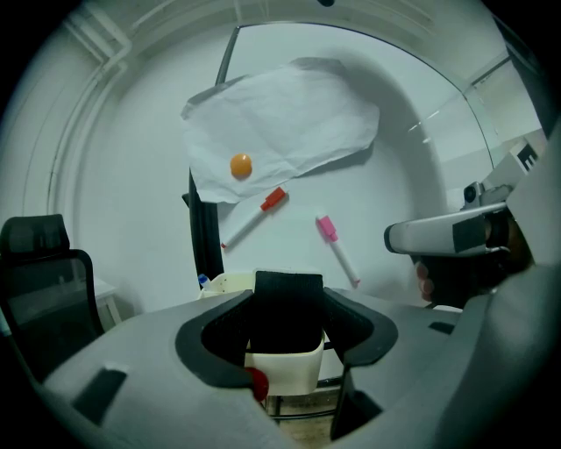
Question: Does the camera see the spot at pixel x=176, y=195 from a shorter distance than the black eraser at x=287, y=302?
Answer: nope

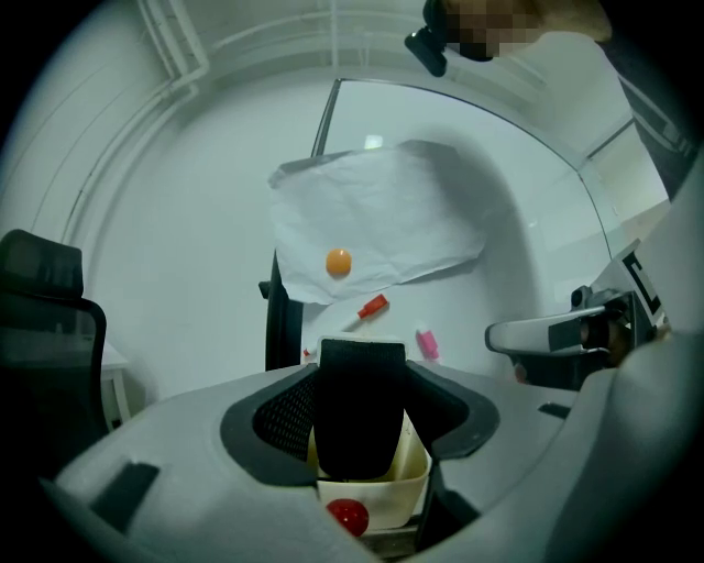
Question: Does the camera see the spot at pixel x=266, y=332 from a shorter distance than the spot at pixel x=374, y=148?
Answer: yep

